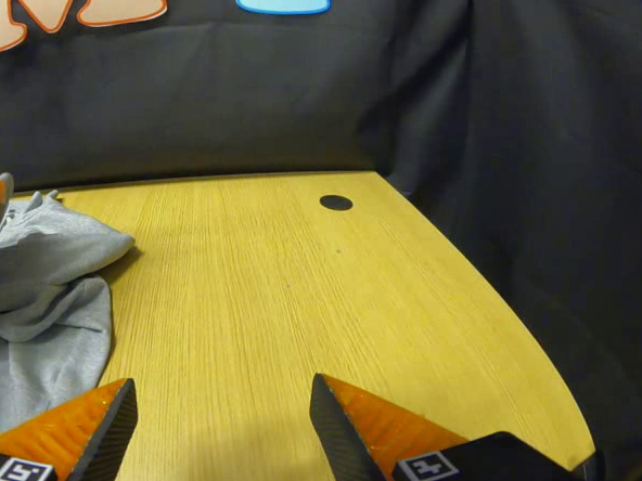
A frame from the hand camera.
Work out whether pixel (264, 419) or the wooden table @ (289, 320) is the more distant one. the wooden table @ (289, 320)
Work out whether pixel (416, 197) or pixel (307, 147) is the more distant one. pixel (416, 197)
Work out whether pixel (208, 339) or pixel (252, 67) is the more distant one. pixel (252, 67)
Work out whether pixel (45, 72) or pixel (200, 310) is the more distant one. pixel (45, 72)
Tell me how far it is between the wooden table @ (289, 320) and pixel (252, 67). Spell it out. forty-eight centimetres
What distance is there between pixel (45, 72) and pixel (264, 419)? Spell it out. sixty-seven centimetres
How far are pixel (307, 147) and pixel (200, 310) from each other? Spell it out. forty-four centimetres
